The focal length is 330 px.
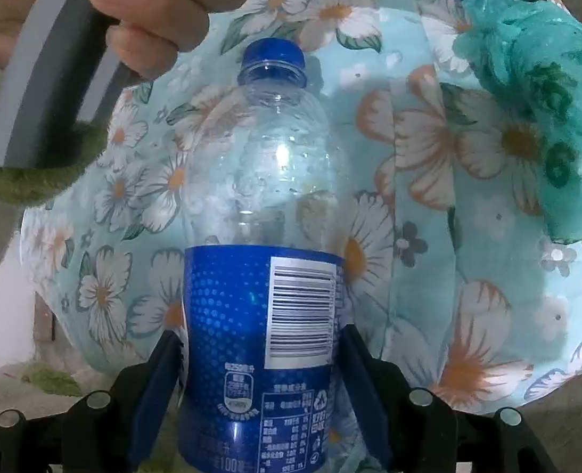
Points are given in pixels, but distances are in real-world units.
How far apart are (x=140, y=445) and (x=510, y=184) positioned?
0.522 ft

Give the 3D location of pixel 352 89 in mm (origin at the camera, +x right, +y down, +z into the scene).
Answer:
(33, -75, 154)

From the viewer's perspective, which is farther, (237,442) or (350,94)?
(350,94)

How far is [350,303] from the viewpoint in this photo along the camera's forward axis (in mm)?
126

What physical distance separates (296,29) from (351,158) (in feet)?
0.349

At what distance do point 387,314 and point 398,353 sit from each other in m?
0.016

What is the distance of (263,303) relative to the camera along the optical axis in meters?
0.092

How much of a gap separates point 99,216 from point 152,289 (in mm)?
109

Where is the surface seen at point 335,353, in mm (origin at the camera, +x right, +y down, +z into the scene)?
(15, 39, 103)

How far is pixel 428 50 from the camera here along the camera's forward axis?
14.2 cm

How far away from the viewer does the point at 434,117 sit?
0.134 m

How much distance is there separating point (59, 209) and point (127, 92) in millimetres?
137

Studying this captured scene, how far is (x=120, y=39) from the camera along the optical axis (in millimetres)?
74

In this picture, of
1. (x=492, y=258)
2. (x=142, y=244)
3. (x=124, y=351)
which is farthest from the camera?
(x=142, y=244)

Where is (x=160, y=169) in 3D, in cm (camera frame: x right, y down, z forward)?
(-8.7, -4.6, 20.5)

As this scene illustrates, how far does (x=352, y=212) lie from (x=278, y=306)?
6.1 centimetres

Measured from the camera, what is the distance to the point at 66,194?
10.78 inches

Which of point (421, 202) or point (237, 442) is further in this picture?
point (421, 202)

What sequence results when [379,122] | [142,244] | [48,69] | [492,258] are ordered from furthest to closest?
[142,244] > [379,122] > [492,258] > [48,69]

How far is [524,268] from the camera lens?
0.105m

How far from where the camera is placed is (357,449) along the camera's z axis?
4.56 inches

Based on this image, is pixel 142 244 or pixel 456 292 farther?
pixel 142 244

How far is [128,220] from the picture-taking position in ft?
0.672
